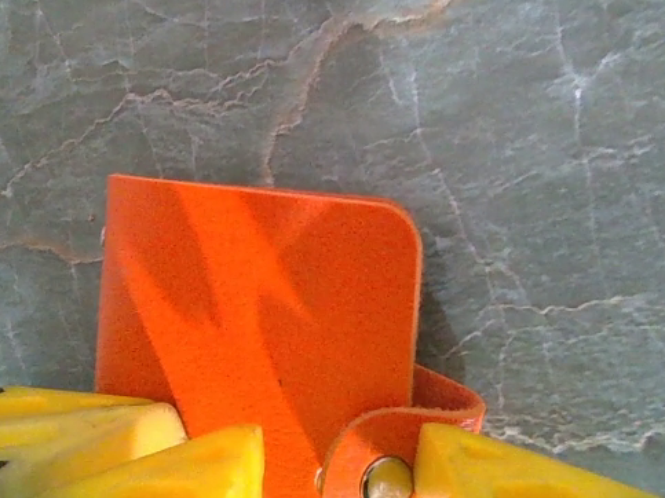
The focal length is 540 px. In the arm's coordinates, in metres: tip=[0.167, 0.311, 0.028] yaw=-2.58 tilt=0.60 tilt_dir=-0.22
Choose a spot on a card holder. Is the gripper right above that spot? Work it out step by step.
Card holder: pixel (256, 315)
Going straight down, the gripper lands at: (343, 450)
Offset right in the image ≈ -0.017 m
Offset up in the image ≈ 0.022 m
Image right, in the arm's axes = (cos(yaw), sin(yaw)) = (cos(-2.58), sin(-2.58)) = (-0.846, -0.533)
Image up, in the arm's axes = (-sin(yaw), cos(yaw)) = (0.533, -0.846)
Move = offset right × image right + offset up × image up = -0.017 × (-0.846, -0.533) + 0.022 × (0.533, -0.846) = (0.026, -0.010) m
Goal = tip + move = (0.167, 0.311) + (0.026, -0.010) = (0.193, 0.301) m
Distance to move = √(0.026² + (-0.010)²) = 0.028 m
Lined up (within 0.02 m)? 0.028 ≥ 0.02, so no
